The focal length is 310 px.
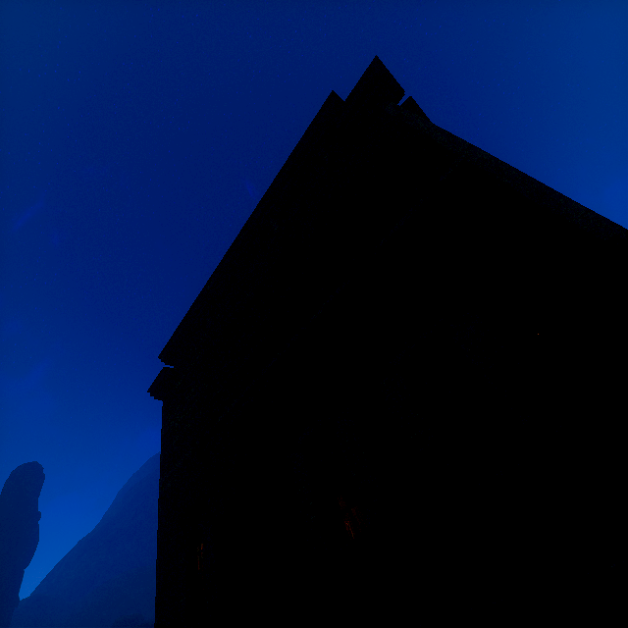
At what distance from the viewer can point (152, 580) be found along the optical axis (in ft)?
211

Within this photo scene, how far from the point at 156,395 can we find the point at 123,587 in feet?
264

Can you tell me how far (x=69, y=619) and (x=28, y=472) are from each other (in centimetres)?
2832

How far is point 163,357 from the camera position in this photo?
1031 centimetres

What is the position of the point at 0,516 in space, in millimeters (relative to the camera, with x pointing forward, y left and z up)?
(56594, 56505, -36521)

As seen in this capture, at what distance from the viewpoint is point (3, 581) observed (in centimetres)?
5081

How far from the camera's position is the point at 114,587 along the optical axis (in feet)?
206

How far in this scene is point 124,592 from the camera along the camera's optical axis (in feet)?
201

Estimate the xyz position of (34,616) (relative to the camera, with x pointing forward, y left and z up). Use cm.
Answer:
(6025, 5357, -5808)

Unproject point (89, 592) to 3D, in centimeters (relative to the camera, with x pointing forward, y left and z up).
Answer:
(7125, 5088, -6312)

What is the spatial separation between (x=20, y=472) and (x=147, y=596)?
3488 centimetres

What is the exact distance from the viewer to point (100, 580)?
7369cm

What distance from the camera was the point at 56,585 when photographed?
2938 inches

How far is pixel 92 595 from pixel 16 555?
62.0 feet

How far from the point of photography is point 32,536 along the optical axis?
2280 inches

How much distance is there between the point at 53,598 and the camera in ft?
215
